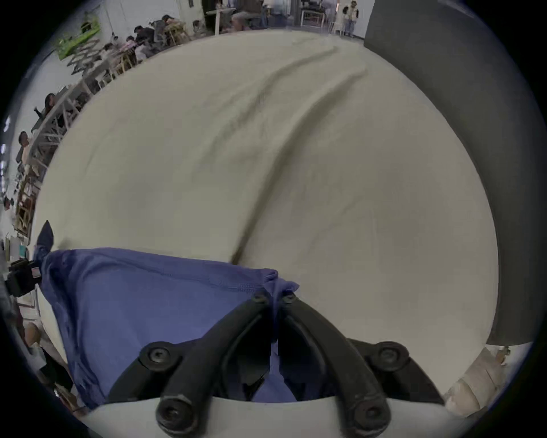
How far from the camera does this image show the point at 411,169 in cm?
17.1

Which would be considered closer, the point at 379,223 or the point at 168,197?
the point at 379,223

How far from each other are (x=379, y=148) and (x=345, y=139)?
5.4 cm

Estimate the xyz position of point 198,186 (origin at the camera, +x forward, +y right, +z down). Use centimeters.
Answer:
(18.2, -9.2, -4.0)

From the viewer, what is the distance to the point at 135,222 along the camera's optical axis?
0.674 ft

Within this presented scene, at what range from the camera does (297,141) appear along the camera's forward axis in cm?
17.4

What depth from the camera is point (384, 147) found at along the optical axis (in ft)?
0.590

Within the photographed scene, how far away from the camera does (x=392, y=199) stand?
158mm

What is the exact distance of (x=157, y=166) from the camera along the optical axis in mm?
178

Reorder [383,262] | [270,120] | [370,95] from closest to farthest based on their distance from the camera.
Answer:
[383,262] → [270,120] → [370,95]

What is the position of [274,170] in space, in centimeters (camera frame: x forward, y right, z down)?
(16.8, 0.1, -5.2)

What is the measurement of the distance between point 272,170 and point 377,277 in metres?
0.164

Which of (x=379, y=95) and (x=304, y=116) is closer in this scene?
(x=304, y=116)

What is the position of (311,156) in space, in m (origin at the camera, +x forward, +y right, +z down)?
(0.170, 0.043, -0.070)

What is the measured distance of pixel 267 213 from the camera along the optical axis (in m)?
0.171

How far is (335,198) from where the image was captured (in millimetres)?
164

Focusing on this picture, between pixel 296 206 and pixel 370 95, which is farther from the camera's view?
pixel 370 95

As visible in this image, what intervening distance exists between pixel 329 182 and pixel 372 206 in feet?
0.184

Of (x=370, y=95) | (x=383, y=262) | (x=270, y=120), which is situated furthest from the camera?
(x=370, y=95)

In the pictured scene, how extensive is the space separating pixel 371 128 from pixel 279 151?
15.7 centimetres

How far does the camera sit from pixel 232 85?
21.7 cm

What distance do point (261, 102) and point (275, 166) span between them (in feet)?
0.391

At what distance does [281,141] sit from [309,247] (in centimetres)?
12.3
